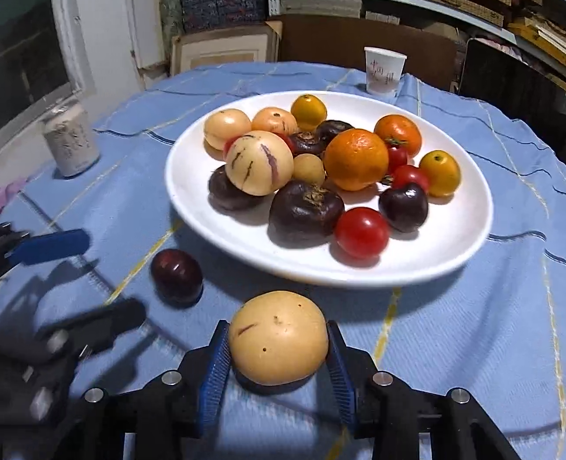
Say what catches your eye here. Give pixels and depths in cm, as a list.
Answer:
- white plate (452, 242): 14.5 cm
- drink can (70, 141): 23.3 cm
- yellow fruit (278, 344): 9.7 cm
- paper cup (384, 70): 36.4 cm
- striped yellow melon (260, 162): 14.3 cm
- dark red plum (177, 275): 13.0 cm

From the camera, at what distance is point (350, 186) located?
0.593 feet

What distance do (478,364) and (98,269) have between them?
255 millimetres

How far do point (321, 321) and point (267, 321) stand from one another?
24 mm

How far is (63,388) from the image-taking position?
0.055 metres

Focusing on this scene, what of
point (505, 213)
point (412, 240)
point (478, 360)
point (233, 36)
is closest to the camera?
point (478, 360)

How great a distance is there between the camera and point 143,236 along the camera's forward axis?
182mm

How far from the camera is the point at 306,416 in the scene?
0.330 ft

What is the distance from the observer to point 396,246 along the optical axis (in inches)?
6.28

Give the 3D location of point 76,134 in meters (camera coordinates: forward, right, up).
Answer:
(0.236, -0.242, 0.122)

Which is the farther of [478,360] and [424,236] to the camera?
[424,236]

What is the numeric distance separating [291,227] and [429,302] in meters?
0.095

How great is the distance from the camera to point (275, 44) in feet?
3.535

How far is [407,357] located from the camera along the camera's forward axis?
0.388ft

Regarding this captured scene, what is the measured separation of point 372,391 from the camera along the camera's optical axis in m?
0.069

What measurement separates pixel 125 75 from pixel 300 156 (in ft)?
4.810

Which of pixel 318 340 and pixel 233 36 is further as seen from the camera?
pixel 233 36

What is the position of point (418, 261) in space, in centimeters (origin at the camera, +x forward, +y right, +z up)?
(14.0, 7.8, -1.6)
